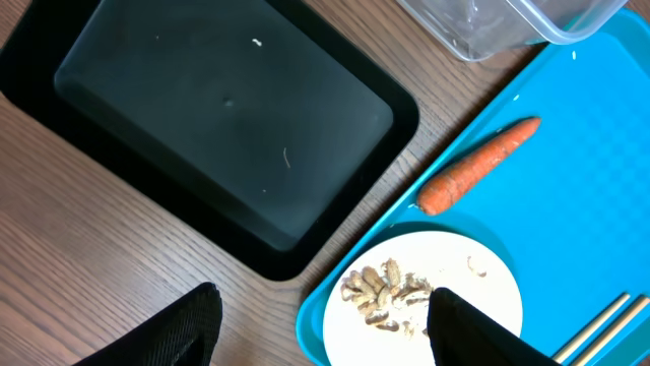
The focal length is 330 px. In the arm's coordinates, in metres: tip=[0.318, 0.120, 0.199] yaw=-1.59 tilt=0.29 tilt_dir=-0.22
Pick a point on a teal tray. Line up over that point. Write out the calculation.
Teal tray: pixel (556, 211)
Going straight down, the gripper lands at: (311, 183)
Offset right in the image ≈ 0.234 m
Offset up in the image ≈ -0.027 m
Image right, in the arm's axes = (cos(yaw), sin(yaw)) = (cos(-1.59), sin(-1.59)) = (-0.019, -1.000)
Image up, in the arm's axes = (-sin(yaw), cos(yaw)) = (1.000, -0.019)
Move = offset right × image right + offset up × image up = 0.234 × (-0.019, -1.000) + (-0.027) × (1.000, -0.019) = (-0.031, -0.233) m
New position = tip + move = (0.318, 0.120) + (-0.031, -0.233) = (0.287, -0.113) m
Length of the move = √((-0.031)² + (-0.233)²) = 0.235 m
Lined up before moving (within 0.02 m)? 0.235 ≥ 0.02, so no
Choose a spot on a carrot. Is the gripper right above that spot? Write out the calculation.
Carrot: pixel (457, 179)
Going straight down, the gripper lands at: (311, 183)
Offset right in the image ≈ 0.121 m
Offset up in the image ≈ 0.008 m
Image right, in the arm's axes = (cos(yaw), sin(yaw)) = (cos(-1.59), sin(-1.59)) = (-0.019, -1.000)
Image up, in the arm's axes = (-sin(yaw), cos(yaw)) = (1.000, -0.019)
Move = offset right × image right + offset up × image up = 0.121 × (-0.019, -1.000) + 0.008 × (1.000, -0.019) = (0.006, -0.121) m
New position = tip + move = (0.318, 0.120) + (0.006, -0.121) = (0.324, -0.001) m
Length of the move = √(0.006² + (-0.121)²) = 0.121 m
Lined up (within 0.02 m)? 0.121 ≥ 0.02, so no
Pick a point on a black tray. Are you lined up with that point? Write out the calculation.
Black tray: pixel (303, 97)
Going straight down, the gripper lands at: (311, 183)
Offset right in the image ≈ -0.007 m
Offset up in the image ≈ 0.075 m
Image right, in the arm's axes = (cos(yaw), sin(yaw)) = (cos(-1.59), sin(-1.59)) = (-0.019, -1.000)
Image up, in the arm's axes = (-sin(yaw), cos(yaw)) = (1.000, -0.019)
Move = offset right × image right + offset up × image up = -0.007 × (-0.019, -1.000) + 0.075 × (1.000, -0.019) = (0.075, 0.006) m
New position = tip + move = (0.318, 0.120) + (0.075, 0.006) = (0.393, 0.126) m
Length of the move = √(0.075² + 0.006²) = 0.075 m
Lined up (within 0.02 m)? 0.075 ≥ 0.02, so no
